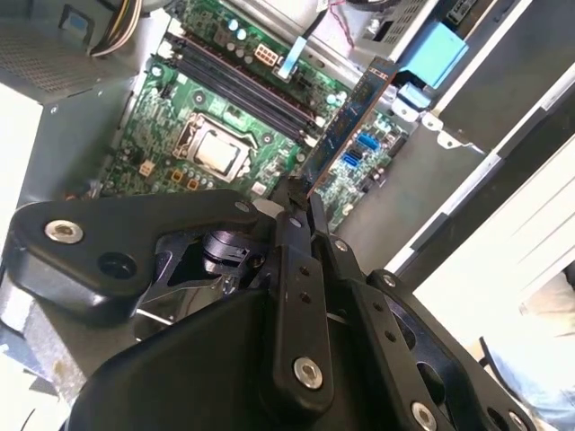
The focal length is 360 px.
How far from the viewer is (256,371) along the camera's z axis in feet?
0.220

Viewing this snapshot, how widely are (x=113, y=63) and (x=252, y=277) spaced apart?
30.0 centimetres

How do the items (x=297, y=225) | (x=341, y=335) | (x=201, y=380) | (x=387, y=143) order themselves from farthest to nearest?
(x=387, y=143), (x=297, y=225), (x=341, y=335), (x=201, y=380)

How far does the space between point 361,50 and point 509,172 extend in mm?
153

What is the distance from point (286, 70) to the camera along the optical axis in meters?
0.307

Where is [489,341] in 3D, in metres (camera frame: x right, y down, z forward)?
(0.516, 0.323, 0.896)

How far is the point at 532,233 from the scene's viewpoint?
44.1 cm

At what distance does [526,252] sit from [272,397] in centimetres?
50.8

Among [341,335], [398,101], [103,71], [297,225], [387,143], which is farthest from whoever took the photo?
[387,143]

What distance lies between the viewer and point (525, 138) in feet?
0.655

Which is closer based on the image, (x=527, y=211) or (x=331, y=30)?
(x=331, y=30)

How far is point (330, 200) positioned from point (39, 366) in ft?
1.100

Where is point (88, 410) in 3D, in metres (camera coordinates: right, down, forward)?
(-0.027, 0.027, 0.049)

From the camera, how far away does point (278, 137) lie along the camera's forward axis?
35.7cm

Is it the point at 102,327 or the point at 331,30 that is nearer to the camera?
the point at 102,327

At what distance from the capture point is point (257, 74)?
320mm

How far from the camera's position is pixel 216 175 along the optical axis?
37.0 centimetres

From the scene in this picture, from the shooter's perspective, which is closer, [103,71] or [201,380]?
[201,380]

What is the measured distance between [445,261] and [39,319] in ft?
0.755

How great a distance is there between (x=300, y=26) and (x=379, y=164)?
0.505ft

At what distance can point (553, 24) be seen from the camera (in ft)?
0.795

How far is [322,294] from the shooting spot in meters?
0.087

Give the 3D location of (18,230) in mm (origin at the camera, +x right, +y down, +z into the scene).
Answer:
(-49, 3, 64)
